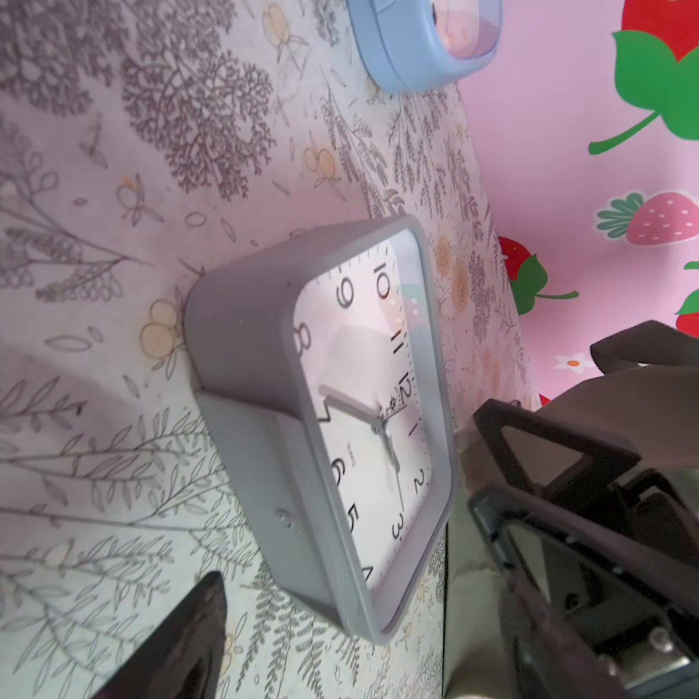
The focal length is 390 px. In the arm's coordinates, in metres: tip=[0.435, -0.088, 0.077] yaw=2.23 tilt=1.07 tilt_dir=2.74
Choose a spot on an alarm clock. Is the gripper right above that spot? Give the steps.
Alarm clock: pixel (425, 42)
Going straight down, the gripper lands at: (203, 524)
Offset right in the picture ≈ 0.083 m
Offset up in the picture ≈ 0.180 m
Picture right, in the arm's axes = (cos(yaw), sin(yaw)) = (cos(2.23), sin(2.23)) = (-0.612, 0.790)
Picture up, in the arm's axes = (-sin(yaw), cos(yaw)) = (-0.790, -0.612)
Move = offset right · picture right + offset up · picture up = 0.083 · (-0.612, 0.790) + 0.180 · (-0.790, -0.612) = (-0.193, -0.045) m
New position = tip + move = (0.435, -0.088) + (-0.193, -0.045) = (0.242, -0.133) m
Distance to move = √((-0.193)² + (-0.045)²) = 0.198 m
Lined up (within 0.02 m)? 0.198 ≥ 0.02, so no
